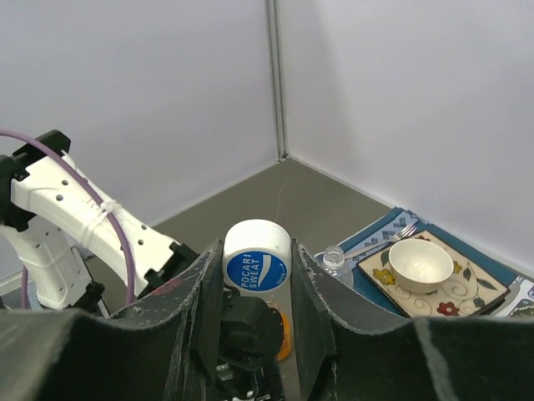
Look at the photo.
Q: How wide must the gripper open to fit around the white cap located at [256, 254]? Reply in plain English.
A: The white cap located at [256, 254]: about 1.1 inches.
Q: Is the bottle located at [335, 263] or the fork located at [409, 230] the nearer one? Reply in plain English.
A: The bottle is the nearer one.
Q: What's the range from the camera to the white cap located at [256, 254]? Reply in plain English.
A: The white cap located at [256, 254] sits about 5.0 inches away.
